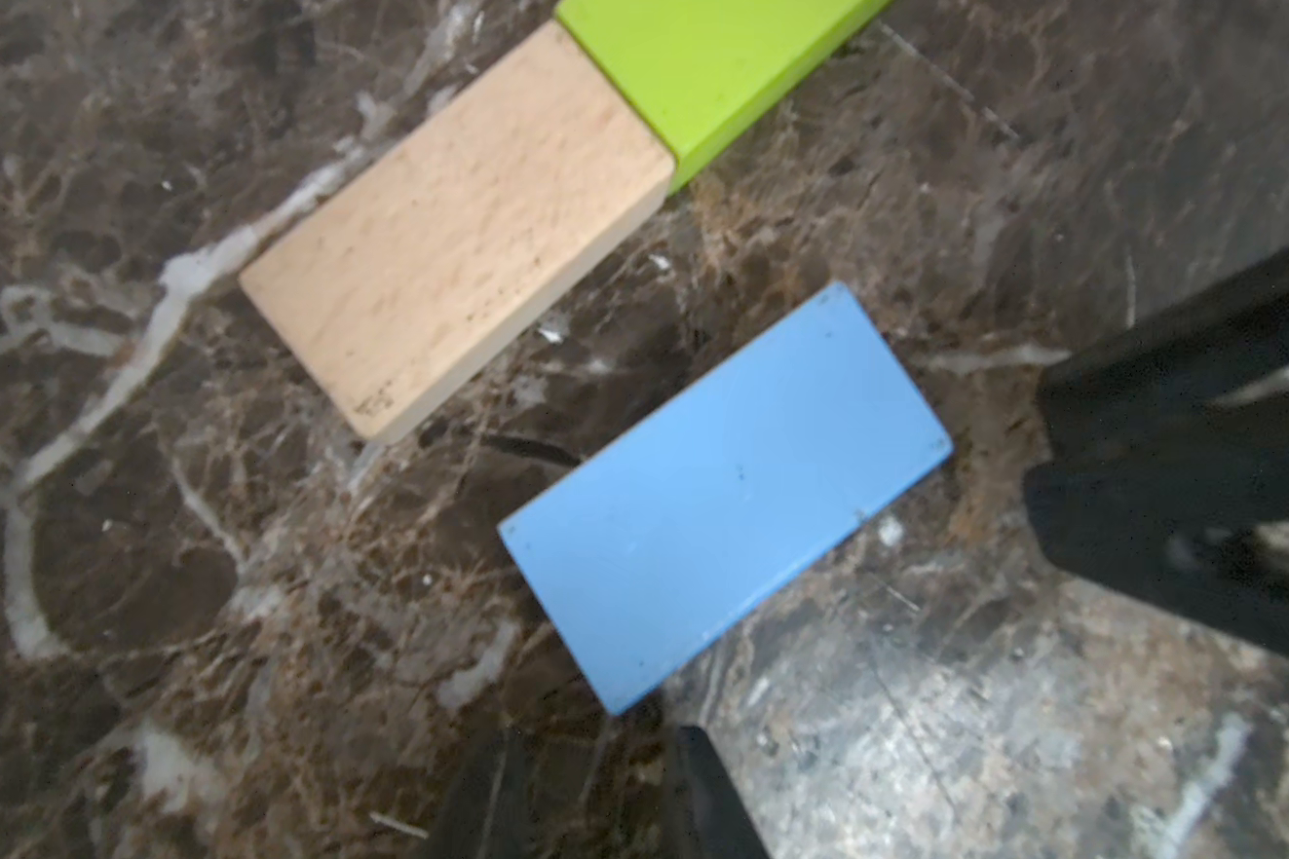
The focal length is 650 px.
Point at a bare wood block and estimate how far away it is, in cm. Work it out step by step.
Position in the image: (458, 237)
Endpoints: (306, 366), (627, 102)
Apparent size = √((627 - 306)² + (366 - 102)²) = 416 px
True size ≈ 5.9 cm
Depth = focal length × true size / apparent size = 650 × 5.9 / 416 = 9.2 cm
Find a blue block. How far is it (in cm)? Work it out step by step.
Position in the image: (699, 512)
Endpoints: (553, 622), (903, 370)
Apparent size = √((903 - 553)² + (622 - 370)²) = 431 px
True size ≈ 6.0 cm
Depth = focal length × true size / apparent size = 650 × 6.0 / 431 = 9.0 cm
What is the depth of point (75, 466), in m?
0.101
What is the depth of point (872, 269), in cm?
11.2
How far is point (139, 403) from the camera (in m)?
0.103
